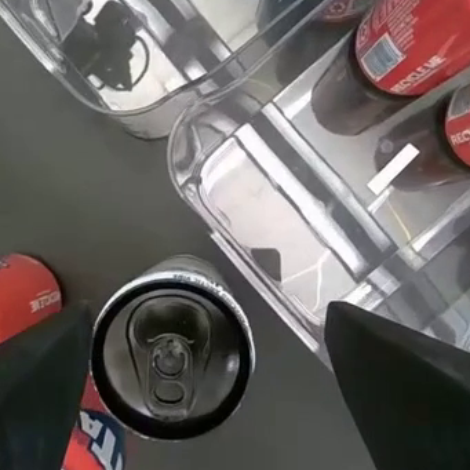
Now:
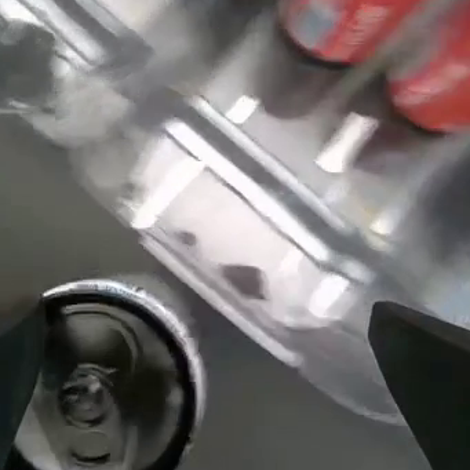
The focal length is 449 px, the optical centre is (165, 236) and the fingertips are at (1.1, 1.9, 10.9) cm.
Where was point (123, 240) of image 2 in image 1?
[190, 229]
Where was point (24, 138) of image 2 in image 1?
[111, 133]
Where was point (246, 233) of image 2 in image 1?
[291, 235]
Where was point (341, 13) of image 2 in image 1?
[406, 55]
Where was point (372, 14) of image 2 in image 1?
[434, 62]
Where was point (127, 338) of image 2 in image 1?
[204, 317]
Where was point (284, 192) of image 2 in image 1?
[331, 201]
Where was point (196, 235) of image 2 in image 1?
[247, 230]
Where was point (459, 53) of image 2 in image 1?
out of view
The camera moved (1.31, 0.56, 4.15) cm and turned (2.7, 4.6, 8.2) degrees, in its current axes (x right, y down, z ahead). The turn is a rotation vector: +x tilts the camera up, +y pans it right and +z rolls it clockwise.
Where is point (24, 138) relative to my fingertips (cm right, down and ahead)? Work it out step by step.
Match in image 1: (111, 133)
Lens distortion: small
With the camera's turn undone = (111, 133) rotated by (-2.7, -4.6, -8.2) degrees = (62, 165)
Parallax in x = 62 - 24 = 38 px
Pixels from centre = 62 - 165 = -103 px
Depth = (focal length * move right - pixels from centre * move ahead) / parallax = (449 * 1.31 - (-103) * 4.15) / 38 = (588.19 - (-427.45)) / 38 = 1015.64 / 38 = 26.7 cm
Right of the camera = (x - centre x) * depth / focal length = (24 - 165) * 26.7 / 449 = -8.4 cm
Down from the camera = (y - centre y) * depth / focal length = (138 - 236) * 26.7 / 449 = -5.8 cm
From the fingertips = (right, down, depth) - fingertips = (-8.4, -5.8, 26.7) - (1.1, 1.9, 10.9) = (-9.5, -7.7, 15.8) cm
Would closing now pinch that exact spot? no
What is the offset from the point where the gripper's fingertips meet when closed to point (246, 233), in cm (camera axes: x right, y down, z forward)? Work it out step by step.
Match in image 1: (291, 235)
Lens distortion: small
With the camera's turn undone = (291, 235) rotated by (-2.7, -4.6, -8.2) degrees = (253, 241)
Parallax in y = 241 - 233 = 8 px, too small to triangulate
Estimated depth: about 26.8 cm
Right of the camera = (x - centre x) * depth / focal length = (246 - 165) * 26.8 / 449 = 4.8 cm
Down from the camera = (y - centre y) * depth / focal length = (233 - 236) * 26.8 / 449 = -0.2 cm
From the fingertips = (right, down, depth) - fingertips = (4.8, -0.2, 26.8) - (1.1, 1.9, 10.9) = (3.7, -2.1, 15.9) cm
Would closing now pinch that exact spot? no
